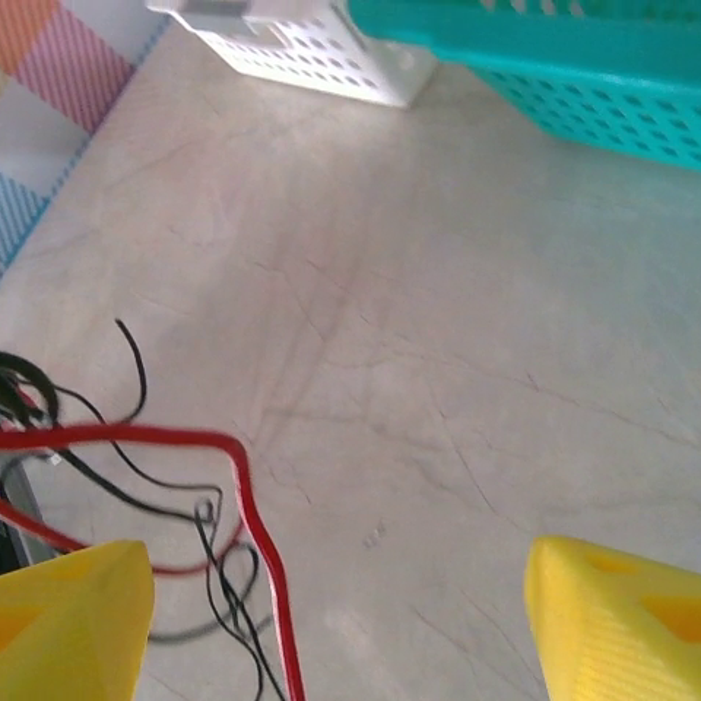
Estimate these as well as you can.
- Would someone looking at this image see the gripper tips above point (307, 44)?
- No.
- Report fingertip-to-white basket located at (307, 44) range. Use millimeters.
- 287 mm.
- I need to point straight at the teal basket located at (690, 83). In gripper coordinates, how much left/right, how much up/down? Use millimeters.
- Right: 75 mm, then up: 70 mm.
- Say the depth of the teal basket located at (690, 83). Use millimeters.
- 121 mm.
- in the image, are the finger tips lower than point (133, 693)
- No.
